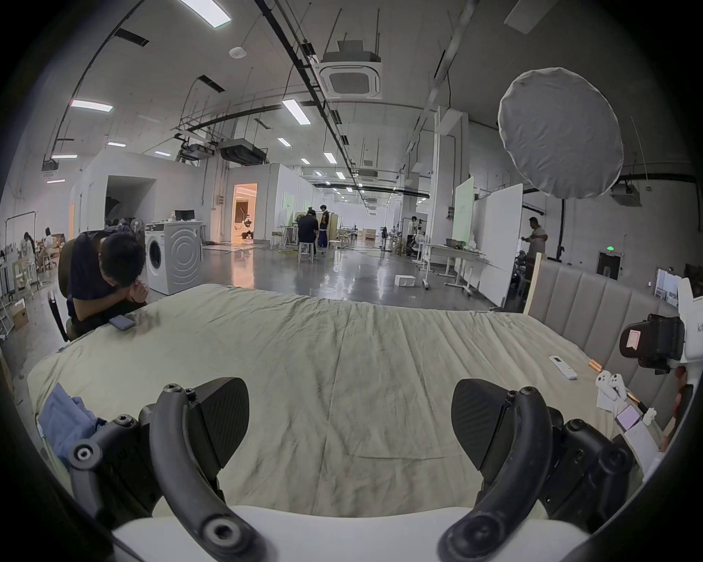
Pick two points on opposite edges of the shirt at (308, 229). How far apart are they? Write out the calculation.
Actual span ≈ 59.7 cm
Opposite edges: (308, 214), (308, 242)
Span in the image = 242 - 214 = 28 px
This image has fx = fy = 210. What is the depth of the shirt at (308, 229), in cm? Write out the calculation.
Distance from the camera = focal length × actual span / span in the image = 210 × 59.7 / 28 = 447.8 cm
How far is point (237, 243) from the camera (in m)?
6.575
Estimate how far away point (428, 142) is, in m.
5.582
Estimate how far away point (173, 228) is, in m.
1.707
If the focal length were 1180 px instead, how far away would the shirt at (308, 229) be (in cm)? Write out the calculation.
Distance from the camera = focal length × actual span / span in the image = 1180 × 59.7 / 28 = 2515.9 cm
